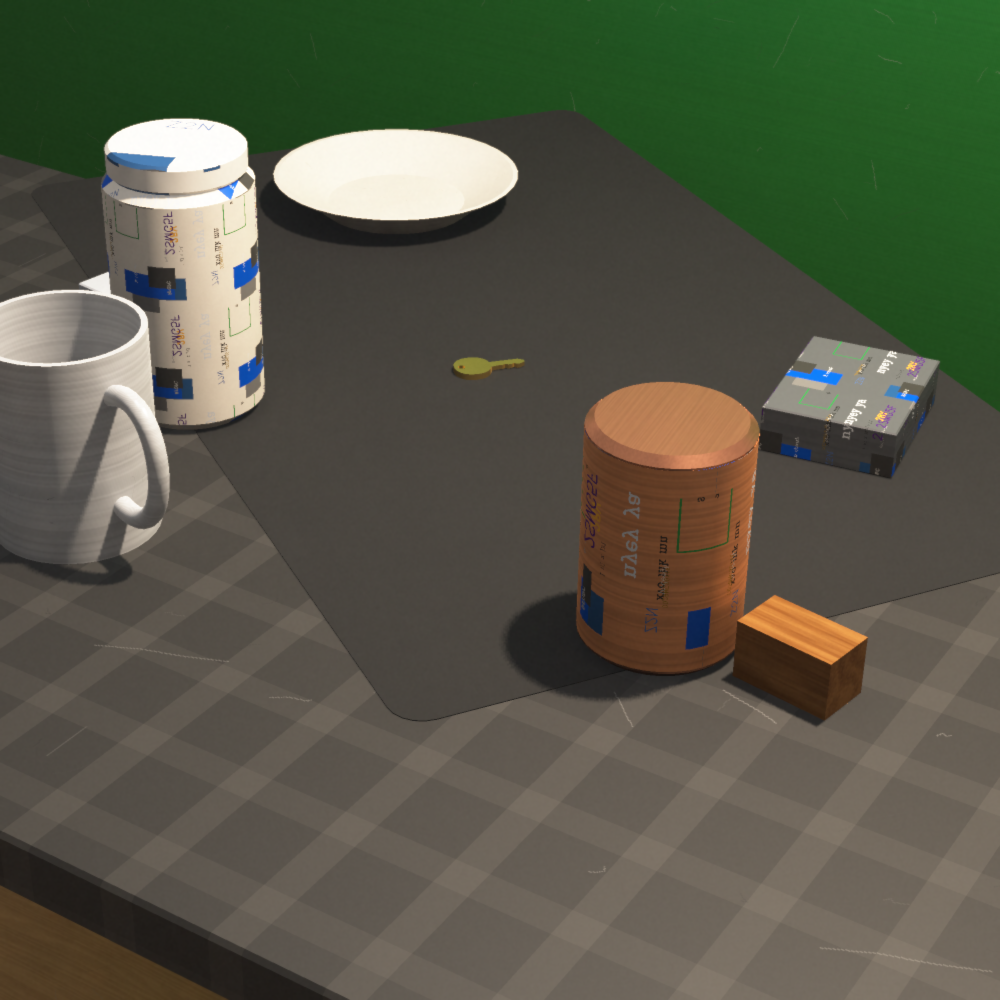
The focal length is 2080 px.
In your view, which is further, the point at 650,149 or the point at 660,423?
the point at 650,149

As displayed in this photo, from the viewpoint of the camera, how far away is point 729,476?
860 millimetres

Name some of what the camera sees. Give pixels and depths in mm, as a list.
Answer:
- block (799, 657): 878 mm
- can (665, 526): 864 mm

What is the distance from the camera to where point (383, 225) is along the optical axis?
130.1cm

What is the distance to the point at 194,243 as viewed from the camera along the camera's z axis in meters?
1.035

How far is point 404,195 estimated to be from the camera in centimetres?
136.6

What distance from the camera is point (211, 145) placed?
1.044 metres

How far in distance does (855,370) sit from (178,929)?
1.673 ft

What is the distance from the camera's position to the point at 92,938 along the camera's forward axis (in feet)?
6.700

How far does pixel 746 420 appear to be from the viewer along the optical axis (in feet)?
2.882

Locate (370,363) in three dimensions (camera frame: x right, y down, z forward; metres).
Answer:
(-0.072, -0.076, 1.163)

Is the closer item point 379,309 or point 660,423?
point 660,423

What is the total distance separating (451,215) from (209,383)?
0.898 ft

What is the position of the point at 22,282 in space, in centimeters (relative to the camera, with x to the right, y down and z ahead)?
(-28.7, -13.1, 125.0)

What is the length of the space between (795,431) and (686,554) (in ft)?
0.719

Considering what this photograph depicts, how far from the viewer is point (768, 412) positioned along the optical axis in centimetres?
107.1

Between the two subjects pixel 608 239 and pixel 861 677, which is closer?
pixel 861 677

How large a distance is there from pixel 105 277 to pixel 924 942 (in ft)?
2.131
